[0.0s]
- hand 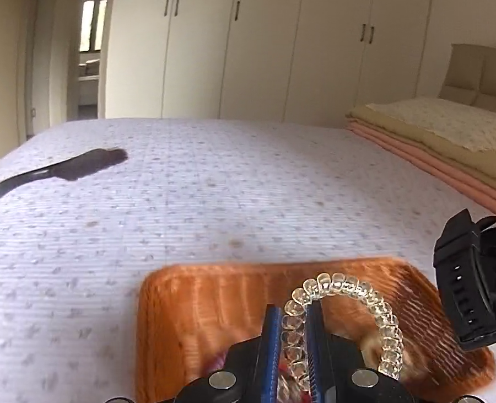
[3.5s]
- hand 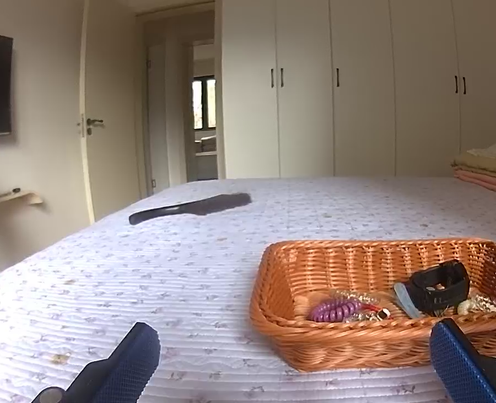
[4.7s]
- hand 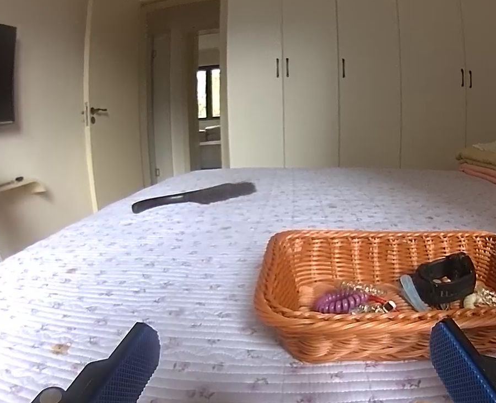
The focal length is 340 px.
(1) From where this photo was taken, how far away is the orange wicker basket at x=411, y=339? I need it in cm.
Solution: The camera is 21cm from the orange wicker basket at x=411, y=339.
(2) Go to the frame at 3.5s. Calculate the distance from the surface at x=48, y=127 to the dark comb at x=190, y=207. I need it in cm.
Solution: Roughly 159cm in a straight line.
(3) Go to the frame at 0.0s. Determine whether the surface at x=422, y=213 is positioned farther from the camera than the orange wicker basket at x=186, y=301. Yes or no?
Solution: yes
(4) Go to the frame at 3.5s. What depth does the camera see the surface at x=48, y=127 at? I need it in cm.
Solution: The camera is 186cm from the surface at x=48, y=127.
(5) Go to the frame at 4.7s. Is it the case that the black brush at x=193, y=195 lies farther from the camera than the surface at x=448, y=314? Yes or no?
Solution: yes
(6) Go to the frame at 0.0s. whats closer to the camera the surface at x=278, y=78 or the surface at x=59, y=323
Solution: Pretty sure it's the surface at x=59, y=323.
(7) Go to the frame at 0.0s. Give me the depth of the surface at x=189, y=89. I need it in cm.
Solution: Looks like 196cm.
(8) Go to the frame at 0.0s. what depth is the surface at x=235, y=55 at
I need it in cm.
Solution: Estimated at 191cm.
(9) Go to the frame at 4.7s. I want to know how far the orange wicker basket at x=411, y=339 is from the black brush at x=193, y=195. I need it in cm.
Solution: 71cm
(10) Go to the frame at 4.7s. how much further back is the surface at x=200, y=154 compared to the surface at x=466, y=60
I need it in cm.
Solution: It's 261cm farther away.
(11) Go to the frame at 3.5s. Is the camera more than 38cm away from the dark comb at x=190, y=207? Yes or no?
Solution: yes
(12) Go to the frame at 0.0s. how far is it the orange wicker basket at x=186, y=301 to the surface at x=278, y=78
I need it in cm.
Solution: approx 193cm
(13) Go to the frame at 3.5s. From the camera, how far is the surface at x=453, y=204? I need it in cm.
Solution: About 84cm.
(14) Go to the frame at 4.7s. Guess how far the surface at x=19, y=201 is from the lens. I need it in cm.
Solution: Approximately 162cm.
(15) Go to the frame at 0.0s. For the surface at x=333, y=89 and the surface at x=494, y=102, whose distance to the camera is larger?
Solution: The surface at x=333, y=89 is the farther one.
